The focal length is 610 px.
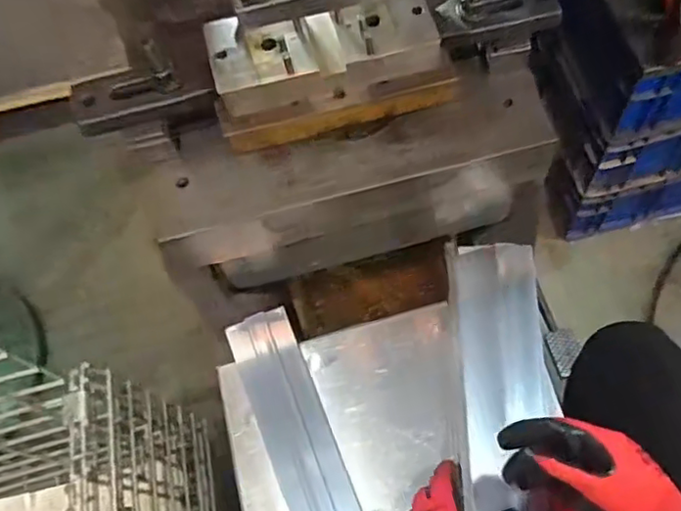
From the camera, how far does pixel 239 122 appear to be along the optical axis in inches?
21.45

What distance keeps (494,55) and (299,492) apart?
1.453ft

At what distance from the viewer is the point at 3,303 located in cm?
129.7

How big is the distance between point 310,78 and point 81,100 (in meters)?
0.183

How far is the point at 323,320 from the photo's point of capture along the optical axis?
1213 mm

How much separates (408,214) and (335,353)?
0.197 metres

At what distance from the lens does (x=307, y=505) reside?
567mm

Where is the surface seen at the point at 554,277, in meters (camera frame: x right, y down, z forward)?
(0.439, 0.045, 1.193)

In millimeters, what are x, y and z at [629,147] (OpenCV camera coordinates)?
(483, -180, 967)

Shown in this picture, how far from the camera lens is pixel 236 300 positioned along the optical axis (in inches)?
31.68

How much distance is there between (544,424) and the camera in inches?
16.63

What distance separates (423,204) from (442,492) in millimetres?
292

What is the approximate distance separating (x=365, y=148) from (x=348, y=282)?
0.667 metres

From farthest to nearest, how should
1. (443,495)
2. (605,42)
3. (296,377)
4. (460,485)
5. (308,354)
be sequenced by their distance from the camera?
(605,42) > (308,354) > (296,377) > (460,485) > (443,495)

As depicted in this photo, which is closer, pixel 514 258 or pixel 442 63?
pixel 442 63

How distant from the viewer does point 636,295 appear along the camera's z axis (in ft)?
3.727

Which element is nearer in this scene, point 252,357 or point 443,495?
point 443,495

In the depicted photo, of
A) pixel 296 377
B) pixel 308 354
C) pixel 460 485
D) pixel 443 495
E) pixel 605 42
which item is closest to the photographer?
pixel 443 495

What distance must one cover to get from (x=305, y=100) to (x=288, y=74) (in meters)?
0.026

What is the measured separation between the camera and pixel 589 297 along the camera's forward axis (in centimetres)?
115.4

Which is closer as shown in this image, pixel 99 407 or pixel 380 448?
pixel 380 448

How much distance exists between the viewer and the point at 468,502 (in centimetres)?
50.9

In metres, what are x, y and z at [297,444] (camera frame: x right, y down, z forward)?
(-0.039, 0.184, 0.590)
